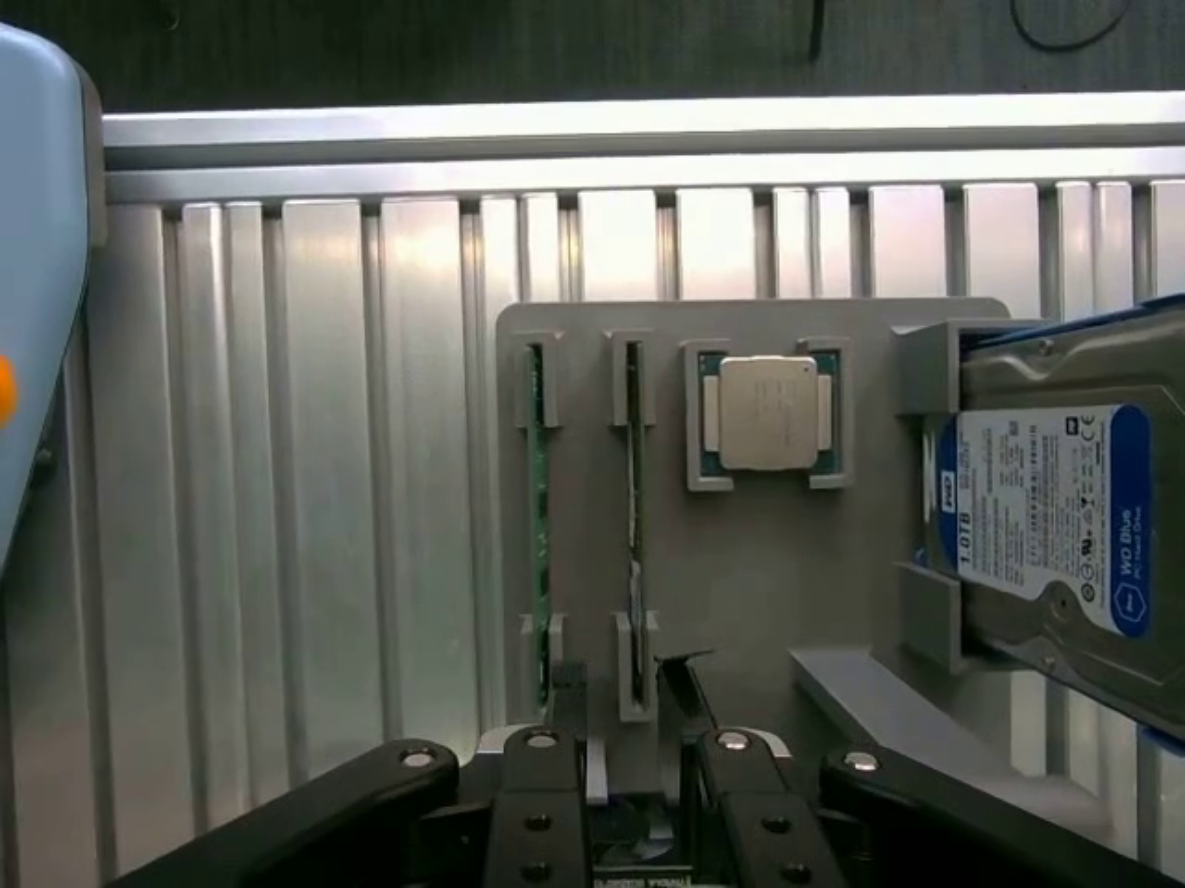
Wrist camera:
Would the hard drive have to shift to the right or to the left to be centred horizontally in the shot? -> Left
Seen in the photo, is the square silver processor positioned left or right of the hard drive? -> Left
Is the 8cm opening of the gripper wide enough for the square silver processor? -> Yes
